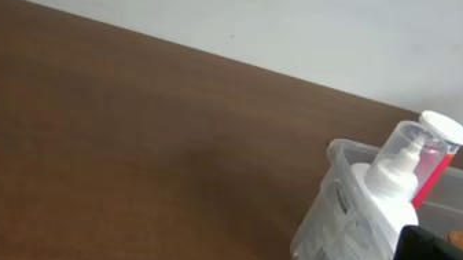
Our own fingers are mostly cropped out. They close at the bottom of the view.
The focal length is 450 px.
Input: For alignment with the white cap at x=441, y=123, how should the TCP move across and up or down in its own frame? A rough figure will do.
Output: 7 in to the right, 3 in down
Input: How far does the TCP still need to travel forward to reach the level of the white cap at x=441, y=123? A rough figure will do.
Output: Approximately 7 in
